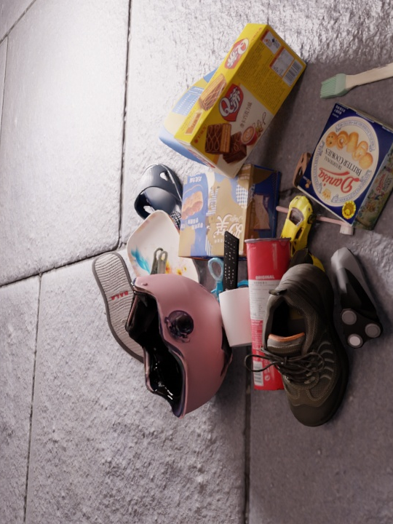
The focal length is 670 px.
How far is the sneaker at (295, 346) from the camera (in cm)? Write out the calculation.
Edges: (287, 269), (322, 425)
Actual size across the view ≈ 21.8 cm
Size in the image = sqrt((322 - 287)^2 + (425 - 269)^2) = 160 px
Depth = focal length * actual size / size in the image = 670 * 21.8 / 160 = 91.3 cm
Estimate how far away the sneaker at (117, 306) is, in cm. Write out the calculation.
Edges: (108, 252), (141, 362)
Actual size across the view ≈ 24.6 cm
Size in the image = sqrt((141 - 108)^2 + (362 - 252)^2) = 115 px
Depth = focal length * actual size / size in the image = 670 * 24.6 / 115 = 143.3 cm
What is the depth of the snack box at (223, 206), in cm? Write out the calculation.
Edges: (180, 213), (277, 213)
Actual size across the view ≈ 17.2 cm
Size in the image = 277 - 180 = 97 px
Depth = focal length * actual size / size in the image = 670 * 17.2 / 97 = 118.8 cm
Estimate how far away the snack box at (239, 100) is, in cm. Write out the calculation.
Edges: (280, 37), (198, 159)
Actual size across the view ≈ 24.1 cm
Size in the image = sqrt((280 - 198)^2 + (159 - 37)^2) = 147 px
Depth = focal length * actual size / size in the image = 670 * 24.1 / 147 = 109.8 cm
